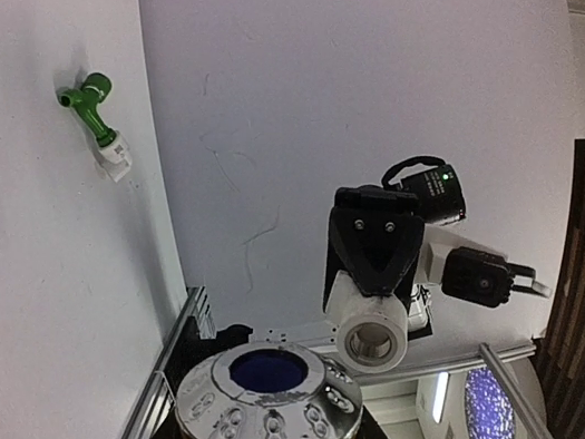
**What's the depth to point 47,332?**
~32.5 centimeters

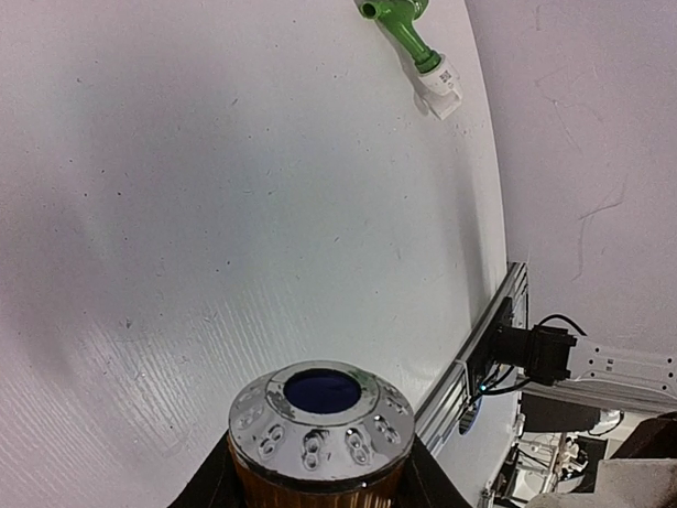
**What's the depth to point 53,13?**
~12.1 centimeters

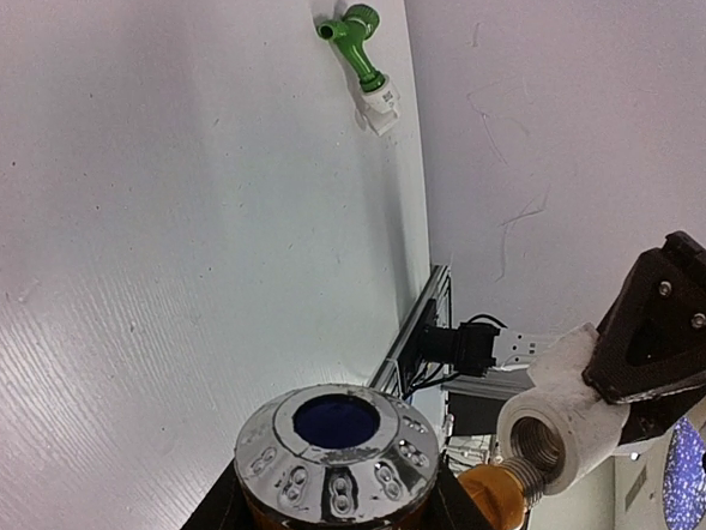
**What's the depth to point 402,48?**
~57.8 centimeters

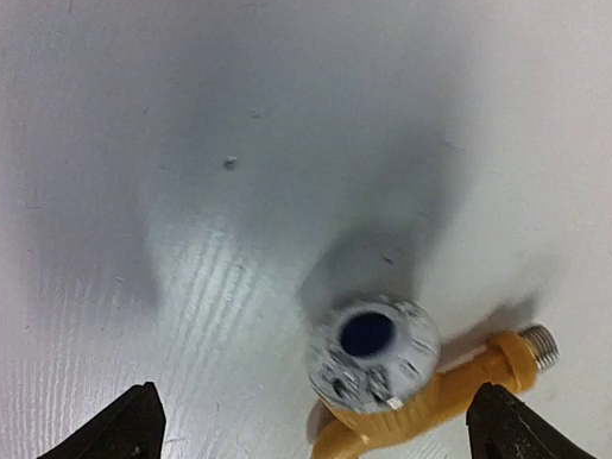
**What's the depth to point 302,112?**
~10.3 centimeters

